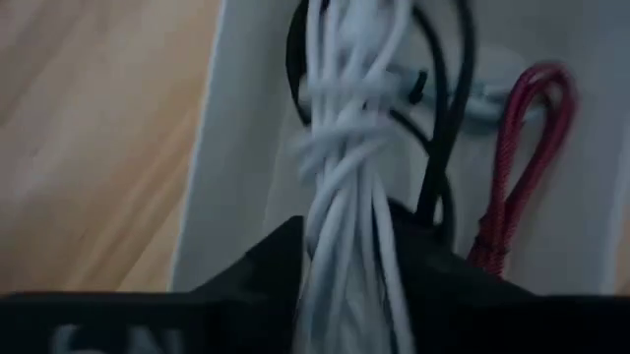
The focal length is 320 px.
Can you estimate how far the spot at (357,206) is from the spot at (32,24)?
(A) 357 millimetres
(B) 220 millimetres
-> B
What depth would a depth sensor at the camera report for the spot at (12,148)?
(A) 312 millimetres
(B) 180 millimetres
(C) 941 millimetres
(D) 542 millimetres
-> B
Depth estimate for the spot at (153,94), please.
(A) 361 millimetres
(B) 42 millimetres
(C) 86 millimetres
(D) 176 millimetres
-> D
